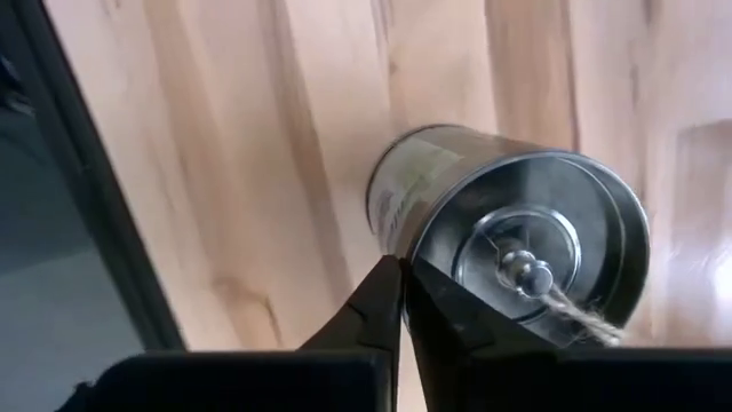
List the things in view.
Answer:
In view are a silver metal can with a metal fitting and a piece of string inside it, a wood-grain surface with a dark edge, and a black gripper.
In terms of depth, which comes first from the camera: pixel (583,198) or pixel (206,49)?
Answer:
Pixel (583,198)
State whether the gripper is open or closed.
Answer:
The gripper looks closed or nearly closed, with its finger tips close together.
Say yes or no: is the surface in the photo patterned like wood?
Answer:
Yes, the surface has a wood-grain pattern.
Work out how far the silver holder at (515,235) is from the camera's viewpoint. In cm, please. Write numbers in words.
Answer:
Eleven centimetres
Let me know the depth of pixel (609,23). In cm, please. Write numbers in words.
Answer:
Seventeen centimetres
